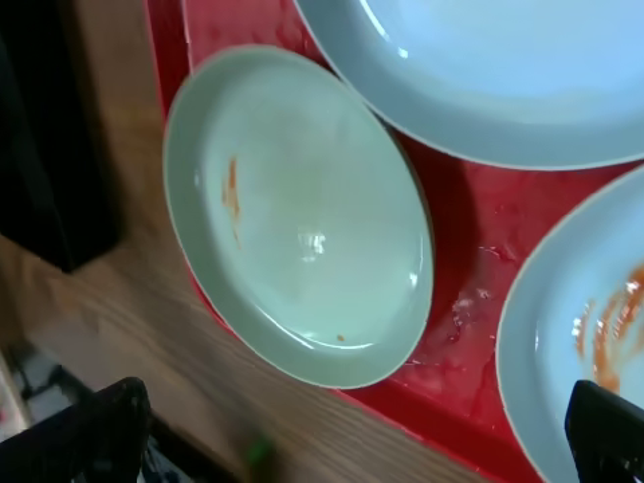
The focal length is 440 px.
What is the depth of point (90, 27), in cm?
30.2
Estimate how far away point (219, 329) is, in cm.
35.0
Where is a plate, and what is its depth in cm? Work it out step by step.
Location: (298, 212)
Endpoints: (205, 64), (392, 369)
Apparent span = sqrt((392 - 205)^2 + (369 - 64)^2) = 358 px
Actual span: about 17.9 cm
Distance from the camera = focal length * actual span / apparent span = 440 * 17.9 / 358 = 22.0 cm
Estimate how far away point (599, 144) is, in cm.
13.6
